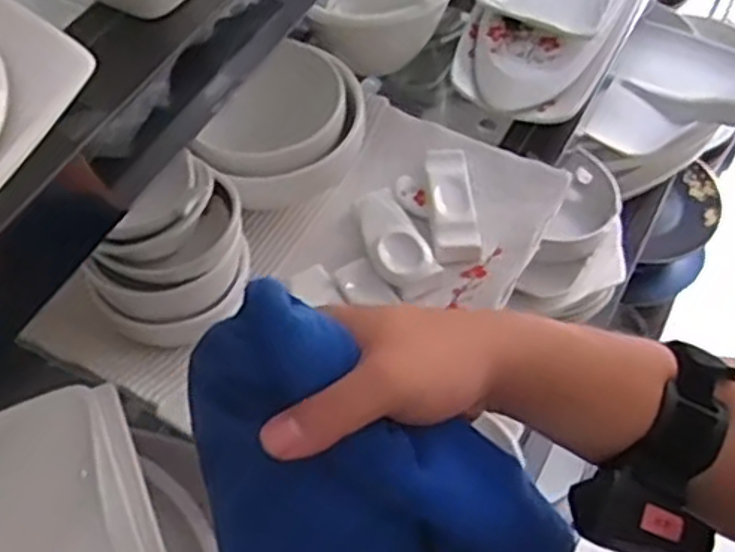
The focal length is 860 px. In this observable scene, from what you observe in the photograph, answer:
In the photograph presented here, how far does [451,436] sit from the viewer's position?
15.64 inches

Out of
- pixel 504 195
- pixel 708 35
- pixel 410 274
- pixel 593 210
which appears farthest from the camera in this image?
pixel 708 35

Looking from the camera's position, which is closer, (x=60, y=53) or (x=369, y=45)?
(x=60, y=53)

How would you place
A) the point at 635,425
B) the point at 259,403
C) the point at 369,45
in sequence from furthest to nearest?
the point at 369,45 > the point at 635,425 > the point at 259,403

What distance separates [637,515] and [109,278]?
1.141 feet

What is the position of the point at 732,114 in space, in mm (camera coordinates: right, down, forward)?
(449, -199, 1055)

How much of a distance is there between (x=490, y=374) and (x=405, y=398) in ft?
0.142

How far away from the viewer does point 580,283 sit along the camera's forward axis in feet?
3.084

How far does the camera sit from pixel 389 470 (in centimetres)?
38.1

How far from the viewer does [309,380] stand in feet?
1.254

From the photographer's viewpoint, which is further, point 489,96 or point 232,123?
point 489,96

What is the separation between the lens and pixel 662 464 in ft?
1.406

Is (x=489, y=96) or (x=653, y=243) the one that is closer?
(x=489, y=96)

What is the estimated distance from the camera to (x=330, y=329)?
38.5cm

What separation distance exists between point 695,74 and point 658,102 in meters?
0.089

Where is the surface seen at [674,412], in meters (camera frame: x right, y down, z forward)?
(0.150, 0.066, 0.421)

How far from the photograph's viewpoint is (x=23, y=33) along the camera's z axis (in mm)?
290

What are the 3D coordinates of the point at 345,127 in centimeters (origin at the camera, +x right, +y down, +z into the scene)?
(-1.6, -11.2, 64.9)

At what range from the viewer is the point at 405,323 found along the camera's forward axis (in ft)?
1.275

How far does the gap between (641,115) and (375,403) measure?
0.903m

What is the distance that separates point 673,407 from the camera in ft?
1.380

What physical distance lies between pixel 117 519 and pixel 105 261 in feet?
0.526

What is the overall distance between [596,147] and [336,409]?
2.691ft
